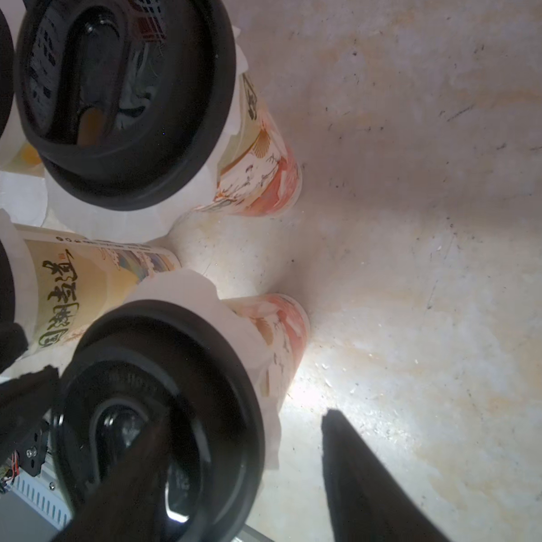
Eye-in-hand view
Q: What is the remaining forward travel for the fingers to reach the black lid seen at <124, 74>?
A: 5.3 cm
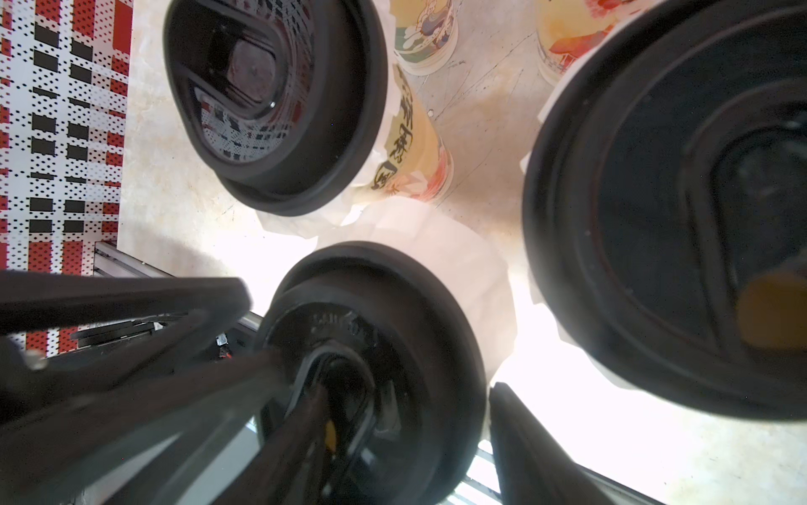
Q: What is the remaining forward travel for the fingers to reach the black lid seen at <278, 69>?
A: 3.9 cm
